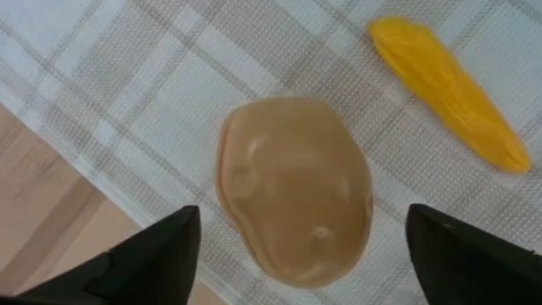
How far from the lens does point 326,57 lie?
4.96 inches

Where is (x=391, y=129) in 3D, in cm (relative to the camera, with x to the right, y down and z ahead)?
(4.0, -0.8, 12.5)

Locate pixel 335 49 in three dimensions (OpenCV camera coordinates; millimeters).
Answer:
(21, -34, 126)

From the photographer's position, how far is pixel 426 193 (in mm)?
124

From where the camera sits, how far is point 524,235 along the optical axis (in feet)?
0.397

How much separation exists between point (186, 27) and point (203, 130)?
0.036 m

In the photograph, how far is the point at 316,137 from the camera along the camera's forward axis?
103 millimetres

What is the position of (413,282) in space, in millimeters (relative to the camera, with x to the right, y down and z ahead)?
(34, 31, 90)

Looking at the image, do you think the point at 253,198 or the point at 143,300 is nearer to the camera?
the point at 143,300

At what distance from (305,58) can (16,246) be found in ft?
0.394

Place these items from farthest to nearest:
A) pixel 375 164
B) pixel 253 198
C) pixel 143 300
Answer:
pixel 375 164
pixel 253 198
pixel 143 300

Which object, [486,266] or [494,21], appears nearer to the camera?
[486,266]

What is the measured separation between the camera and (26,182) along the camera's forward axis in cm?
12.8

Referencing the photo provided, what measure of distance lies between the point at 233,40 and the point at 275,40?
14 millimetres

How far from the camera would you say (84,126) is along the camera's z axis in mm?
128

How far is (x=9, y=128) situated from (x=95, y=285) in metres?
0.097

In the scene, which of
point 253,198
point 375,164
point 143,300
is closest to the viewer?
point 143,300

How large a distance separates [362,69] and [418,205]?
48 mm

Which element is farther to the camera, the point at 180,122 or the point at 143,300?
the point at 180,122

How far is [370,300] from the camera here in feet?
0.416

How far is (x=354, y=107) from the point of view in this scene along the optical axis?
0.125 m

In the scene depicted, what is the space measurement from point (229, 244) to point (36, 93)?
8.5cm

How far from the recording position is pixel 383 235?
12.6cm
